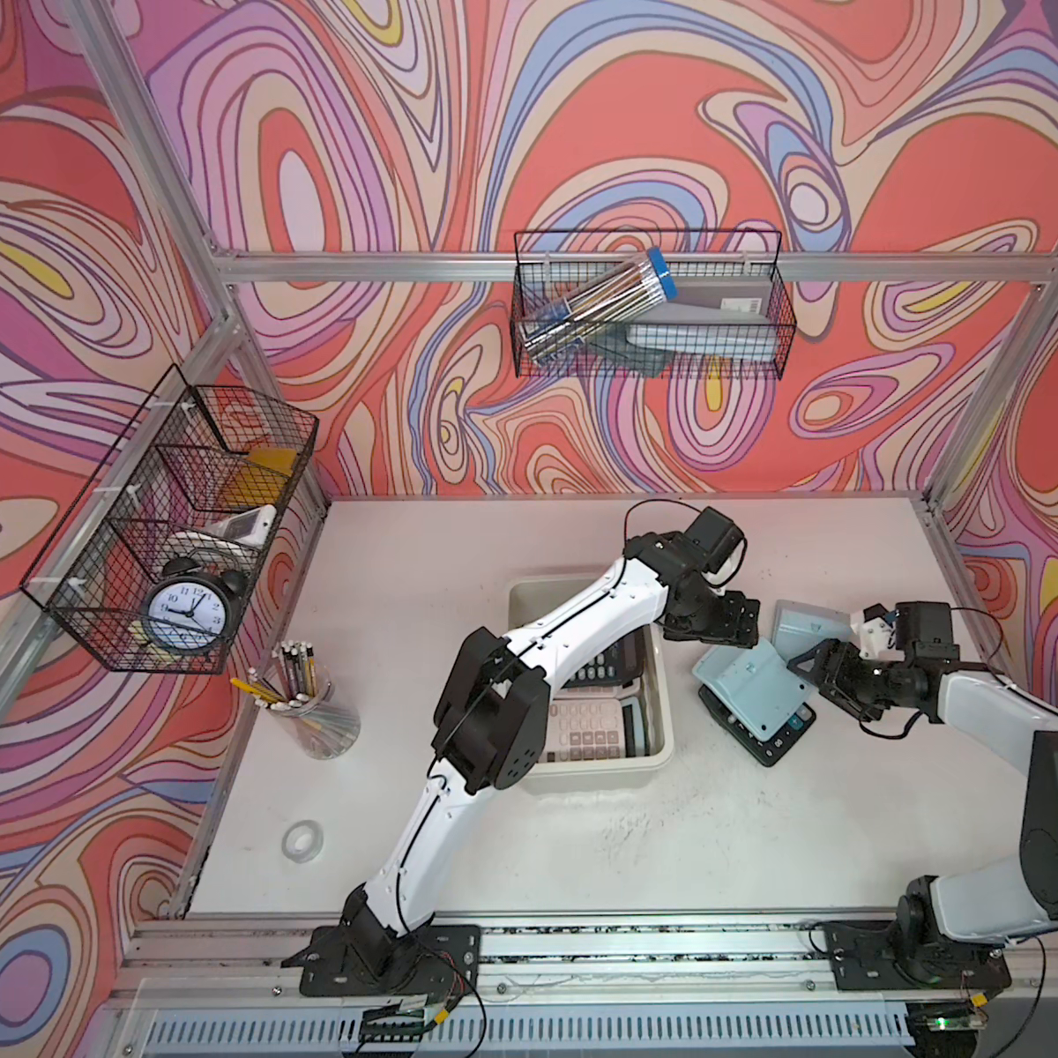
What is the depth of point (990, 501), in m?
1.106
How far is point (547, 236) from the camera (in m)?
0.907
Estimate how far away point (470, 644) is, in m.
0.577
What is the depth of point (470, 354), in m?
1.043
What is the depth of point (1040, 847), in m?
0.474
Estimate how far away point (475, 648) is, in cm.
57.1
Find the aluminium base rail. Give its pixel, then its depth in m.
(781, 981), 0.740 m
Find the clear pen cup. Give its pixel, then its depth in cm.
(292, 681), 84.3 cm
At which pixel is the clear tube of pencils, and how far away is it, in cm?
(644, 280), 79.2 cm
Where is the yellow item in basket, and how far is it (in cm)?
(261, 479), 79.3 cm
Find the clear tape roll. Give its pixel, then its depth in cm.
(303, 839), 83.6 cm
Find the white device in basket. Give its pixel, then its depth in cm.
(249, 525), 74.3 cm
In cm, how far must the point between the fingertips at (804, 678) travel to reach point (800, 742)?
9.1
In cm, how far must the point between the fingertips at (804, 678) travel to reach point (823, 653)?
9.2
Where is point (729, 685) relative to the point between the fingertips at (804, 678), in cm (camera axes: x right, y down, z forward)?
-11.3, 0.5, -2.4
